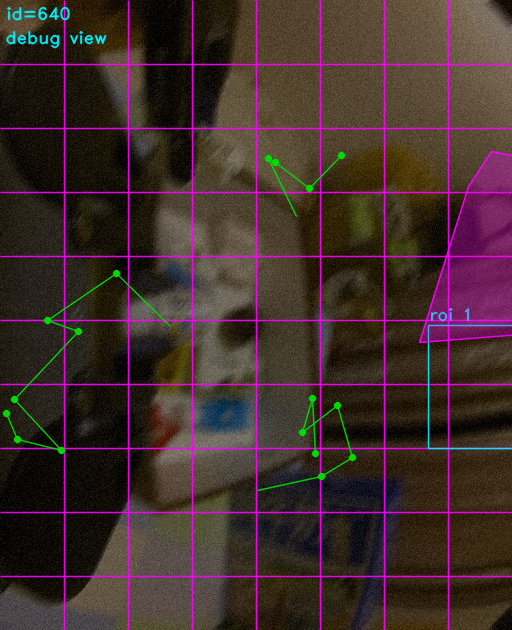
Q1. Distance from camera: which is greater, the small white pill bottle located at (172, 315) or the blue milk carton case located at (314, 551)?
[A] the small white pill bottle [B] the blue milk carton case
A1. [B]

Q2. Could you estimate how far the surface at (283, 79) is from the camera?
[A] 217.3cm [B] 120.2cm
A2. [B]

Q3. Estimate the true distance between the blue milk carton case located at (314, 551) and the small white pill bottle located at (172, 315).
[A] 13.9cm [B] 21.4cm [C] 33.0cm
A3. [C]

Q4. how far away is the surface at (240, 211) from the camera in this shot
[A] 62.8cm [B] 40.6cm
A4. [B]

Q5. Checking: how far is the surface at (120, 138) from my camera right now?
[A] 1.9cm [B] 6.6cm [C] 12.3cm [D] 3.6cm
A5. [B]

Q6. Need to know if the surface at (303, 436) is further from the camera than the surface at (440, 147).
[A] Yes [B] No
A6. [B]

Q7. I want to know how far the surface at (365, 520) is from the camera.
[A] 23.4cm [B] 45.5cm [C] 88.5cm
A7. [A]

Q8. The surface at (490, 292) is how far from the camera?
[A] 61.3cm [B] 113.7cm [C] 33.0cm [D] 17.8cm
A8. [B]

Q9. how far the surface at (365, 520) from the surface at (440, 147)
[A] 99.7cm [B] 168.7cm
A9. [B]

